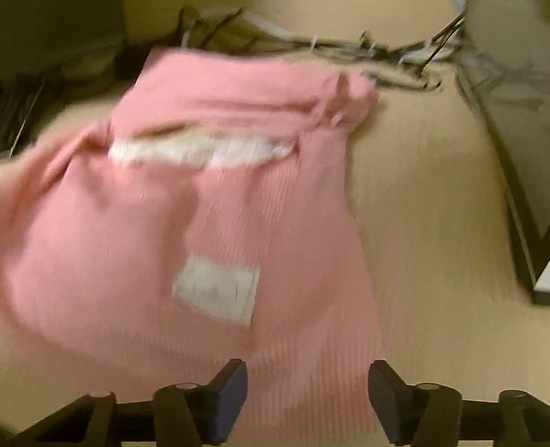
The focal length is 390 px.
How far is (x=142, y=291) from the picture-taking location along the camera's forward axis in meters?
0.254

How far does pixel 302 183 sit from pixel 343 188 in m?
0.032

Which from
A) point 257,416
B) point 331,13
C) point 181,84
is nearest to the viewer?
point 257,416

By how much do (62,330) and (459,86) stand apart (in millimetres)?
521

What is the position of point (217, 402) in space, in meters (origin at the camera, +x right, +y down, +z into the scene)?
(-0.015, 0.045, 0.093)

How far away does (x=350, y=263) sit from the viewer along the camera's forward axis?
26.1cm

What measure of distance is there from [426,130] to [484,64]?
0.109 m

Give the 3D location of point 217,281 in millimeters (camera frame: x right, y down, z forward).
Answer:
(-38, 38, 257)

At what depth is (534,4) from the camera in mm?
238

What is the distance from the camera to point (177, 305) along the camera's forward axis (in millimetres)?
248

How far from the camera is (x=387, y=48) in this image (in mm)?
521

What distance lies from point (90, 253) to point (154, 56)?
0.261 metres

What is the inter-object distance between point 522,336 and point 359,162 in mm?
206

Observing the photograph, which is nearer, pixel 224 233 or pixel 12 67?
pixel 224 233

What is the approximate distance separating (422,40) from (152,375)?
1.851 feet

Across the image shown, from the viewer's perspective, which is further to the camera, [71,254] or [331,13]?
[331,13]

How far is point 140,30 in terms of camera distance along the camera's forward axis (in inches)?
23.53

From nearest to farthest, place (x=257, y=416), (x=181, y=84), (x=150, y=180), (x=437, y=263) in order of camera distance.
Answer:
(x=257, y=416) → (x=437, y=263) → (x=150, y=180) → (x=181, y=84)

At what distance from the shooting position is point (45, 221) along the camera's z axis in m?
0.305

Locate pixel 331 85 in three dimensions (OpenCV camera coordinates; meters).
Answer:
(0.053, -0.136, 0.366)

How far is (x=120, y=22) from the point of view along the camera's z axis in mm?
380

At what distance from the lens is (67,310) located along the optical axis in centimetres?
24.8
